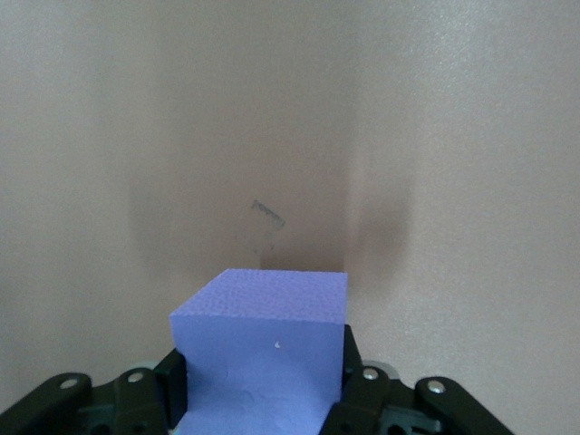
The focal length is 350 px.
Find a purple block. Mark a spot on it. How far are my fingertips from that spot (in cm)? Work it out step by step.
Where the fingertips would meet: at (270, 354), depth ≈ 16.4 cm
Purple block: at (258, 335), depth ≈ 11.2 cm
Ahead = object depth - fingertip depth = 11.2 - 16.4 = -5.2 cm
Right of the fingertips ≈ -0.1 cm
Down from the fingertips ≈ -2.6 cm
Straight-line distance = √(ahead² + right² + down²) = √((-5.2)² + (-0.1)² + (-2.6)²) = 5.8 cm
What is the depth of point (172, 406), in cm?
9.0
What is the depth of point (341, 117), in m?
0.17
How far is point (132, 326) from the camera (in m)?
0.20
